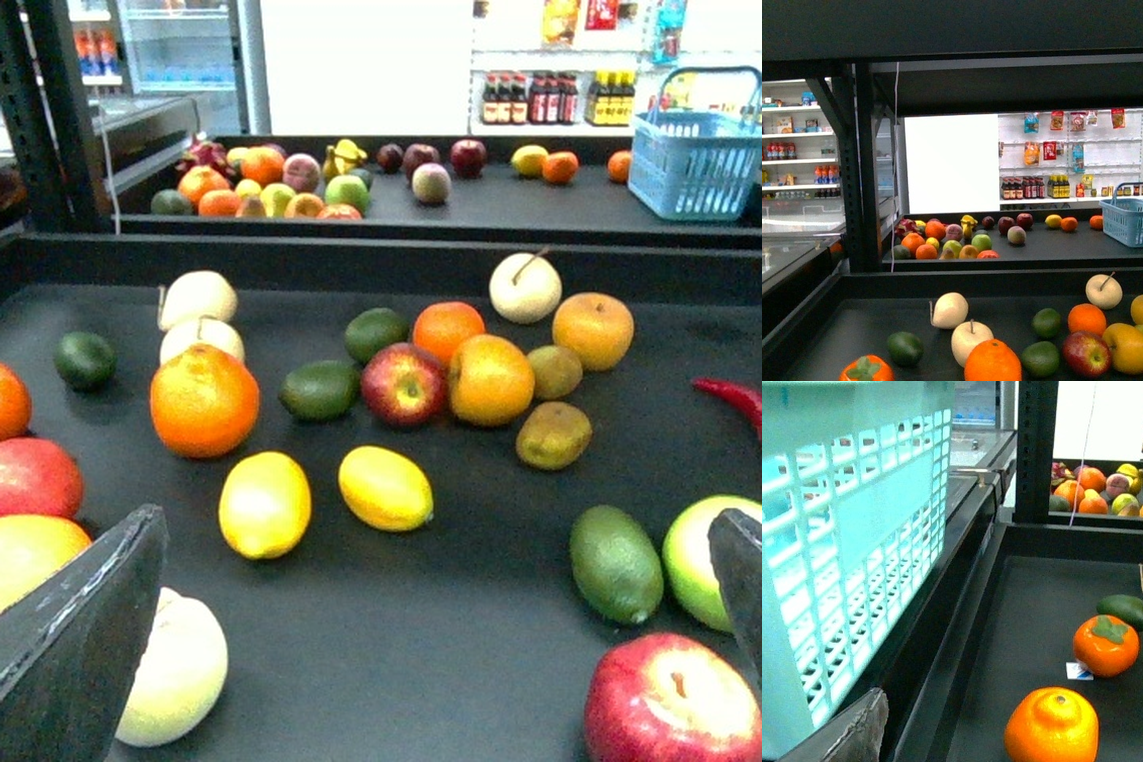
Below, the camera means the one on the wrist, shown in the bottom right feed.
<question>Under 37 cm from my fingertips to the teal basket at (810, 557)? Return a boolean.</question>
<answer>True</answer>
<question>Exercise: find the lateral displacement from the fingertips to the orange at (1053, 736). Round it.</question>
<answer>3 cm to the right to line up with the orange at (1053, 736).</answer>
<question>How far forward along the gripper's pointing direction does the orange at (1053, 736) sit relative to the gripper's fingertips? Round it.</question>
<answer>The orange at (1053, 736) is 22 cm ahead.</answer>
